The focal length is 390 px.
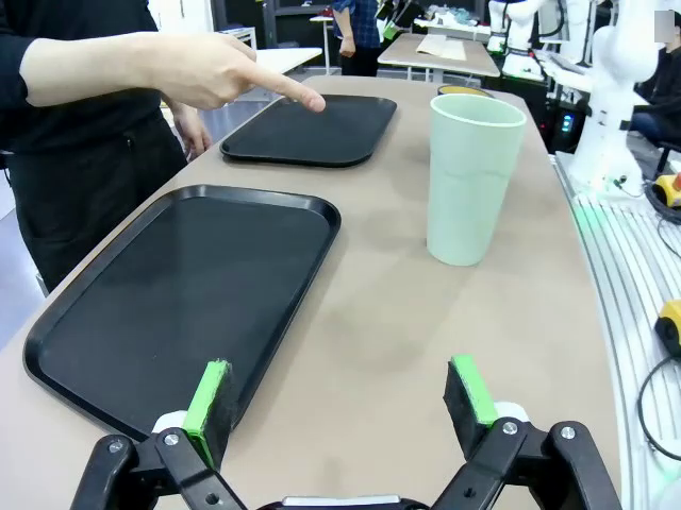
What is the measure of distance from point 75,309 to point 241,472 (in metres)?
0.27

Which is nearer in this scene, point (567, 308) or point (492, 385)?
point (492, 385)

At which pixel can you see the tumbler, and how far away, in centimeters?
(474, 179), 31.7 centimeters

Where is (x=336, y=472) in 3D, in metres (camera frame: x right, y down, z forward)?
(-0.002, 0.143, 0.237)

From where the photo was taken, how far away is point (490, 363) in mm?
300

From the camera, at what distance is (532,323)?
0.33 m

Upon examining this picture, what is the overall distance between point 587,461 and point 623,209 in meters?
0.92

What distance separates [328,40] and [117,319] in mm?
5050

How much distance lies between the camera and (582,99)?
2.24 meters

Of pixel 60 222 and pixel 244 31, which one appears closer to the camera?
pixel 60 222

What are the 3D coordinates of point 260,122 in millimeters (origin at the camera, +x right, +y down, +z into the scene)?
(-159, -280, 724)

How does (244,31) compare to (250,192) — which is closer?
(250,192)

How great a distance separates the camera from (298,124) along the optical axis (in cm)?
70.7

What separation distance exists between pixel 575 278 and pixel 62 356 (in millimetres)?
542

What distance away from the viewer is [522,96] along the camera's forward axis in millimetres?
1661

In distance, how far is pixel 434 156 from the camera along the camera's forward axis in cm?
33.8

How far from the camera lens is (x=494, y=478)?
7.6 cm

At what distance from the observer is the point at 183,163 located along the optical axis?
72.5 centimetres
